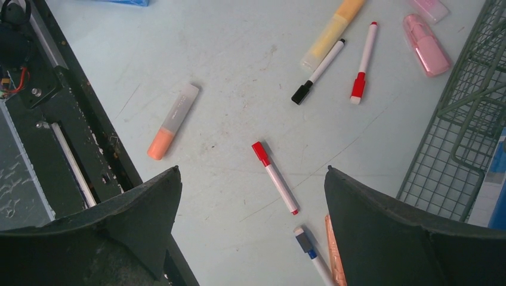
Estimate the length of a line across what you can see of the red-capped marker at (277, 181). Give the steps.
Real span: about 10.4 cm
Opposite edges: (255, 143), (296, 214)
Apparent span = sqrt((296 - 255)^2 + (214 - 143)^2) = 82 px
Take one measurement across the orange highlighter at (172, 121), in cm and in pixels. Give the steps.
Real span: about 11.8 cm
Opposite edges: (153, 158), (193, 85)
Apparent span = sqrt((193 - 153)^2 + (158 - 85)^2) = 83 px
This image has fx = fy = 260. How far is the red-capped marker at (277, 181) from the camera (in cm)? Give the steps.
Depth = focal length * real span / apparent span = 260 * 10.4 / 82 = 33.0 cm
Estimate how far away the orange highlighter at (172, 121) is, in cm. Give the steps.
Depth = focal length * real span / apparent span = 260 * 11.8 / 83 = 37.0 cm
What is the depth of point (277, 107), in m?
0.351
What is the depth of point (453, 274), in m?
0.057
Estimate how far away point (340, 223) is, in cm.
12.1
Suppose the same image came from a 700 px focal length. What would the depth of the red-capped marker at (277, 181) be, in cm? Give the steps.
Depth = focal length * real span / apparent span = 700 * 10.4 / 82 = 88.8 cm
